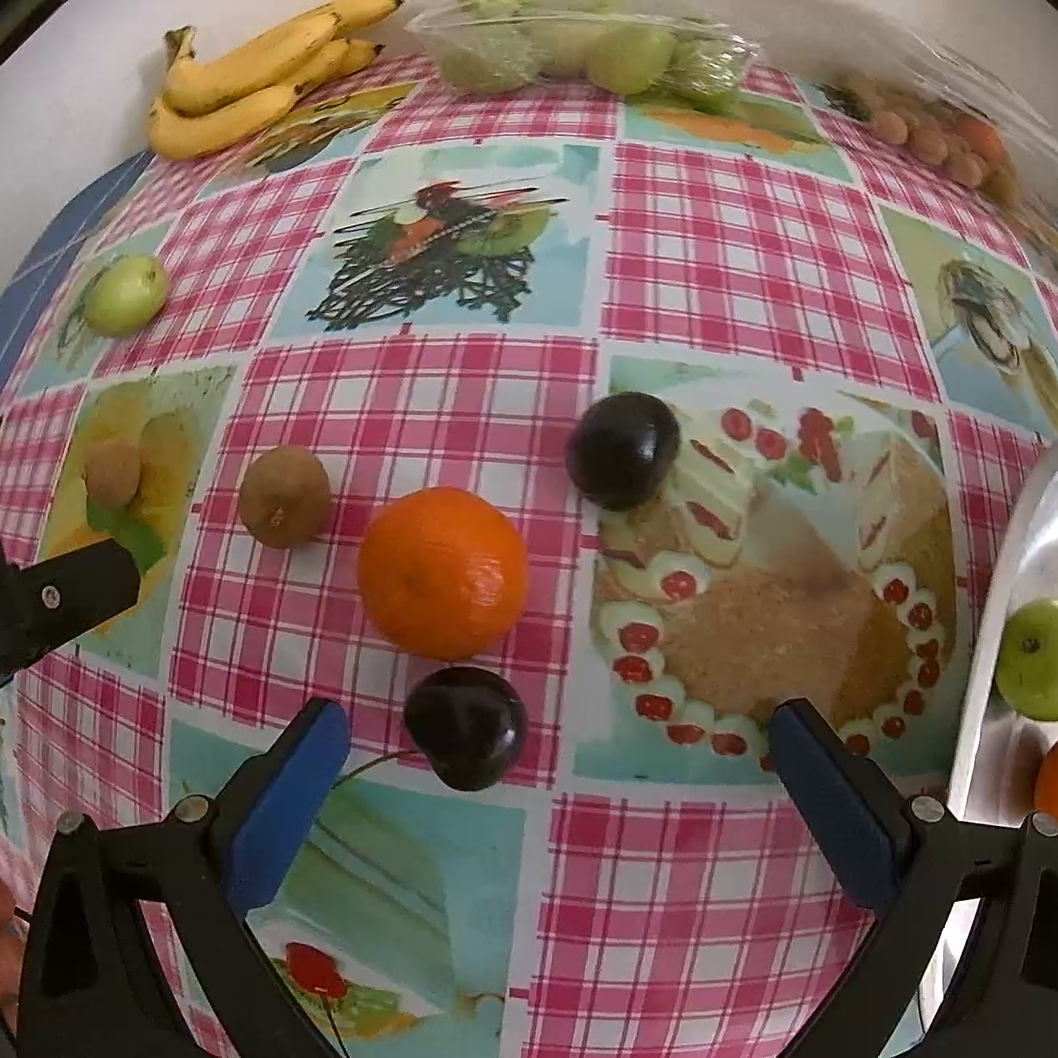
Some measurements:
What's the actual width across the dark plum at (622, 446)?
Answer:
Roughly 2.2 cm
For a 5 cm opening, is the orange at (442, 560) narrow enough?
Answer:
Yep
